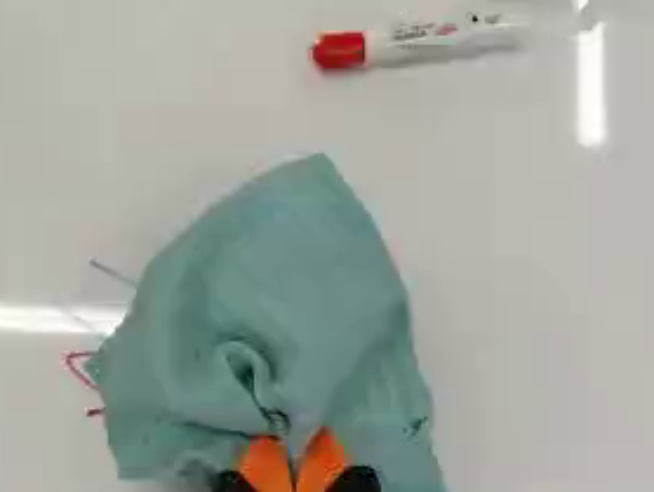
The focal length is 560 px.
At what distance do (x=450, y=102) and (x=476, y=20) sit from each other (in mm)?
46

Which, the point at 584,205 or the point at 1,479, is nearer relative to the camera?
the point at 1,479

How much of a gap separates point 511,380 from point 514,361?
0.010m

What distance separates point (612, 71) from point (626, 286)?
129mm

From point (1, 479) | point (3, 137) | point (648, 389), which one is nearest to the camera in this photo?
point (1, 479)

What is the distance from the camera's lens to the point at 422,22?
1.150 ft

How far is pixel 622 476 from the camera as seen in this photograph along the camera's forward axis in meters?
0.285

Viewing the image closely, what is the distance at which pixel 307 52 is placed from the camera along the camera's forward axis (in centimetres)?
35.9

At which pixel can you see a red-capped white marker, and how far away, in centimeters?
(422, 43), 34.9 centimeters

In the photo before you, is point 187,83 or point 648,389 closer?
point 648,389

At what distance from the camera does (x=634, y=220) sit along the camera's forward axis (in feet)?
1.096

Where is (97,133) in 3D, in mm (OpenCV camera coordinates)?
(-134, -64, 336)

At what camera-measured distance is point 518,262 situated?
323mm

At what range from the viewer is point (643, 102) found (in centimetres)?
35.9

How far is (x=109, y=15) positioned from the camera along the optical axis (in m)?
0.361

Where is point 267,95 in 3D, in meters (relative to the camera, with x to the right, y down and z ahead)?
(-0.036, -0.085, 0.349)

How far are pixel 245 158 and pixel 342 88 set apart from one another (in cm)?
7.1

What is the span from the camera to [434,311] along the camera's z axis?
0.311m
